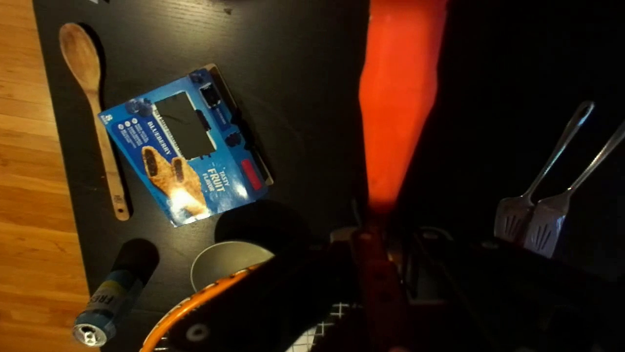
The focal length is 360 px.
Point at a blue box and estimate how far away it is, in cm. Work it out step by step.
Pixel: (190, 146)
Edge pixels: (156, 88), (216, 213)
Size in the image = sqrt((216 - 156)^2 + (213 - 88)^2) = 139 px
Actual size ≈ 19.6 cm
Distance = focal length * actual size / size in the image = 360 * 19.6 / 139 = 50.8 cm
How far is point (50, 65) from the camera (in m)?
0.491
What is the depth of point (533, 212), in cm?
57.1
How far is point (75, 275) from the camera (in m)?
1.720
